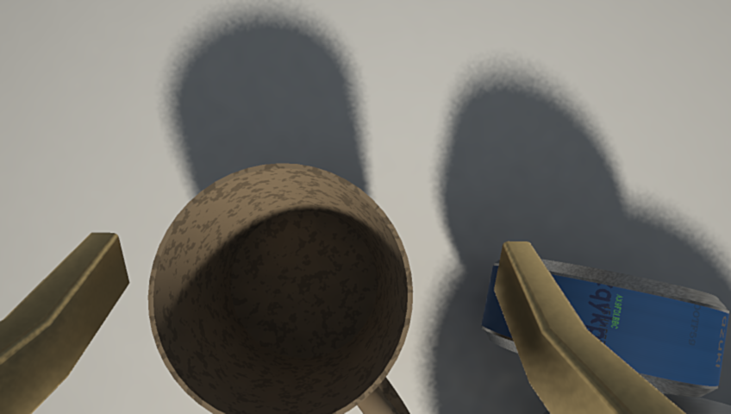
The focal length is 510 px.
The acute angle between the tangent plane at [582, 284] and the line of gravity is 59°.
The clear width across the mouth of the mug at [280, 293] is 9 centimeters.
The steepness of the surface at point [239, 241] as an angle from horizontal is 82°.
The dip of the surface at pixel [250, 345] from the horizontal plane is 82°.
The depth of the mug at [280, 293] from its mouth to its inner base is 7 centimeters.
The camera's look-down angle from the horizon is 84°.
